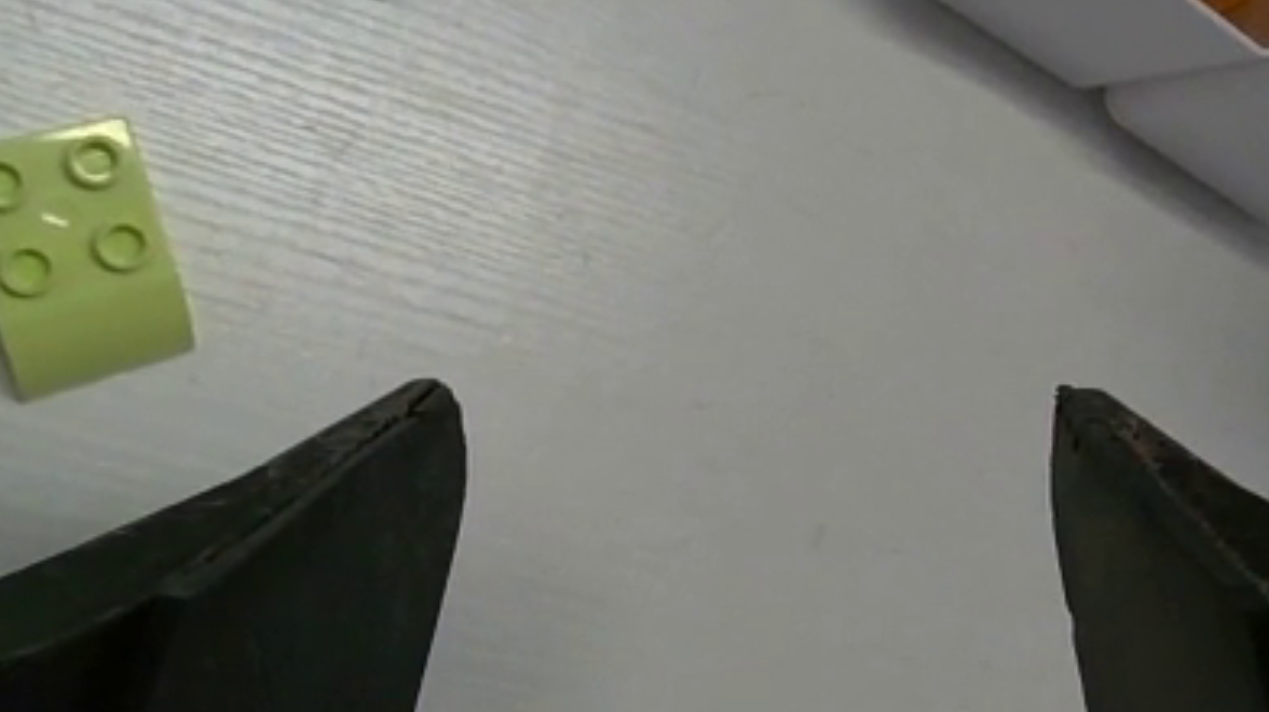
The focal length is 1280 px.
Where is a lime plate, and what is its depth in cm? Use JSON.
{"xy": [69, 257], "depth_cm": 23.1}
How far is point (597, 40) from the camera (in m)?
0.309
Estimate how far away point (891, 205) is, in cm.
35.4
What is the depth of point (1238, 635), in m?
0.084
